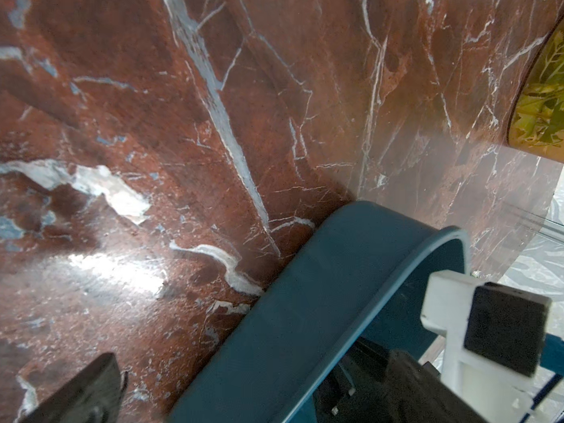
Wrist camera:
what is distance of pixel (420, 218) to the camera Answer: 0.290 meters
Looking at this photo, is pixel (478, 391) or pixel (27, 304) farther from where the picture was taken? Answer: pixel (478, 391)
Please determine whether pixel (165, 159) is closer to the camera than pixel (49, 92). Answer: nope
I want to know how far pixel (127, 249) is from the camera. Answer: 0.113 meters
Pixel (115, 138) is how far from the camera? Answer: 0.093 meters
